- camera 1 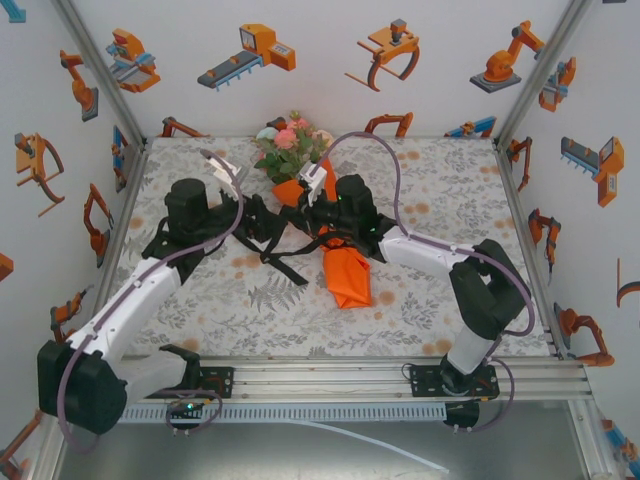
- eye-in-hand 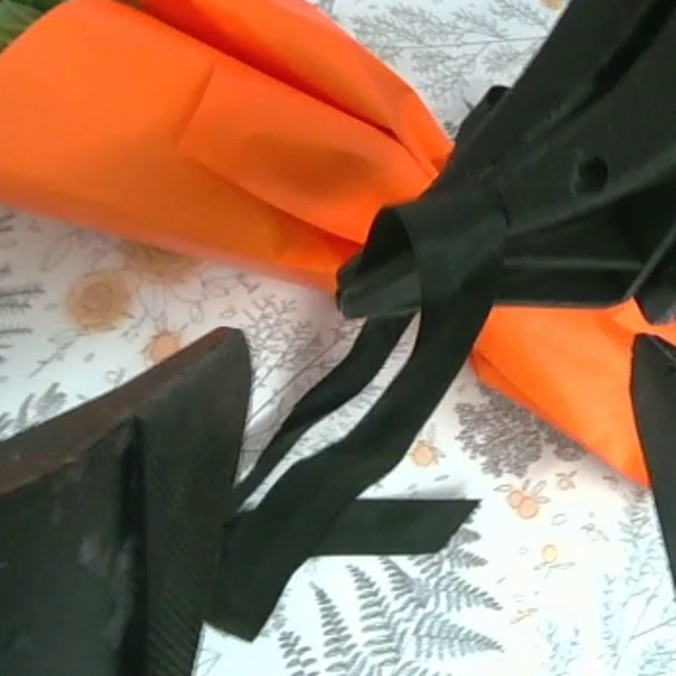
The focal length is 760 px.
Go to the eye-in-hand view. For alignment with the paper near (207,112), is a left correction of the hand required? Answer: Yep.
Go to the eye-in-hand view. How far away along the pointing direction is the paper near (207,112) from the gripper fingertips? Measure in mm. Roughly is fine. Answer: 147
